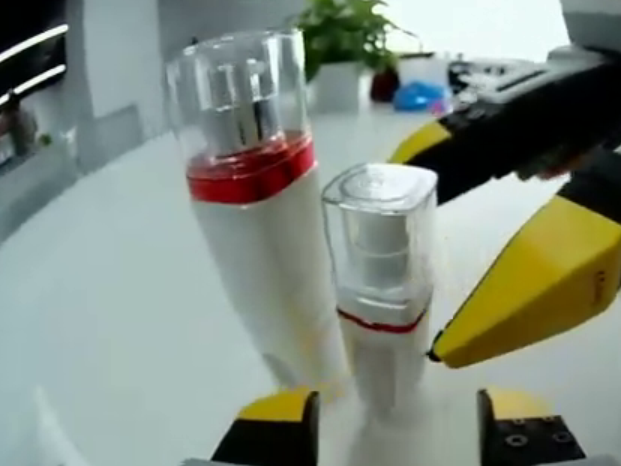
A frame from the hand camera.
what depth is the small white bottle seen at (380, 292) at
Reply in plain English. Close to 8.2 cm.
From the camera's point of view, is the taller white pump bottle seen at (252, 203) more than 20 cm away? no
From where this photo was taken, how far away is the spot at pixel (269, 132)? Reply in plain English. It's 9.4 cm away.
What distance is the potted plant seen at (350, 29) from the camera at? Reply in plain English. It's about 69.1 cm away.
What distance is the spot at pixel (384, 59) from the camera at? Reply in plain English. I'd estimate 74.8 cm.
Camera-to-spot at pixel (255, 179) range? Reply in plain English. It's 9.1 cm away.
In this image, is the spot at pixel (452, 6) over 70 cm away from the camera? yes
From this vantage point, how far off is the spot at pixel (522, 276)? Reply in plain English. The spot at pixel (522, 276) sits about 5.9 cm away.
